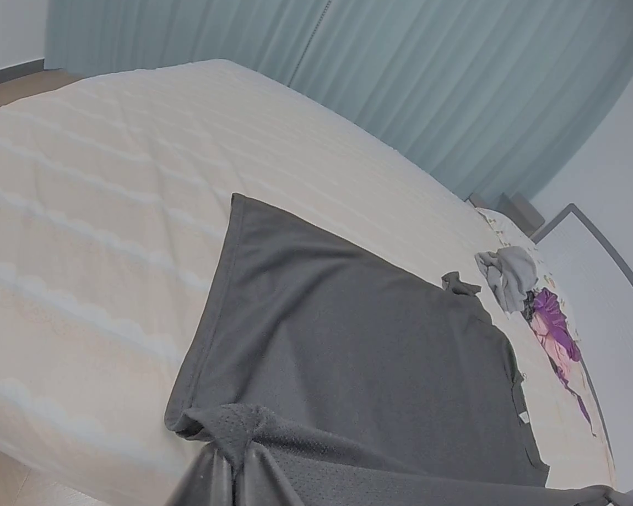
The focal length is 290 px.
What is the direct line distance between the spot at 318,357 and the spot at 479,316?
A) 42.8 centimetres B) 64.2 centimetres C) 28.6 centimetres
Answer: A
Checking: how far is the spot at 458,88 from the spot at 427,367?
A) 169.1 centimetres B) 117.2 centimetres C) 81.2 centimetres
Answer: A
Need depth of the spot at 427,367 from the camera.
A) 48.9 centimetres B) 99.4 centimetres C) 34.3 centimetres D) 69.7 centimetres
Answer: C
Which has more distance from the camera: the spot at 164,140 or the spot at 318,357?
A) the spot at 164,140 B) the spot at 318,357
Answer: A
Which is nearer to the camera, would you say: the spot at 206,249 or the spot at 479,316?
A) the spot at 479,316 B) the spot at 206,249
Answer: B
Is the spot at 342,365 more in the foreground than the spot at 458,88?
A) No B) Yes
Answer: B
